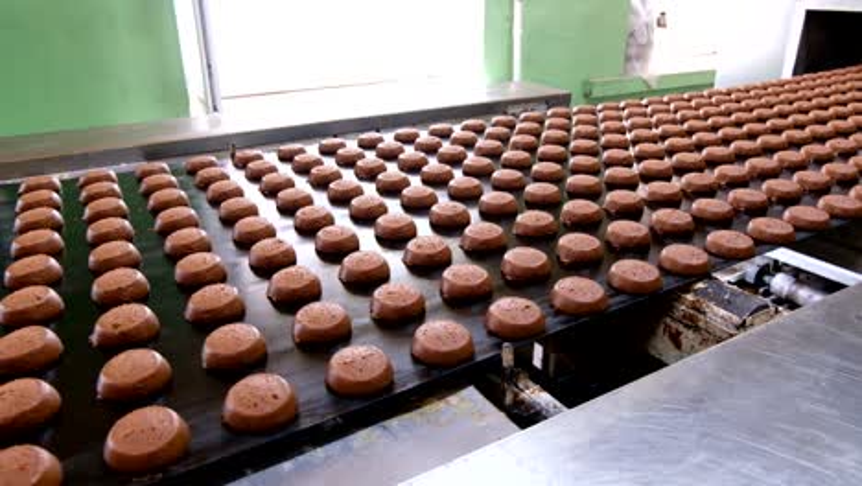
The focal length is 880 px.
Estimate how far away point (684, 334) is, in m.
0.75
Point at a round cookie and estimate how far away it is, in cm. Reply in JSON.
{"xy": [146, 440], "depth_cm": 55.0}
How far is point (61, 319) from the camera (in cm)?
71.7
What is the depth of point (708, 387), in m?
0.55
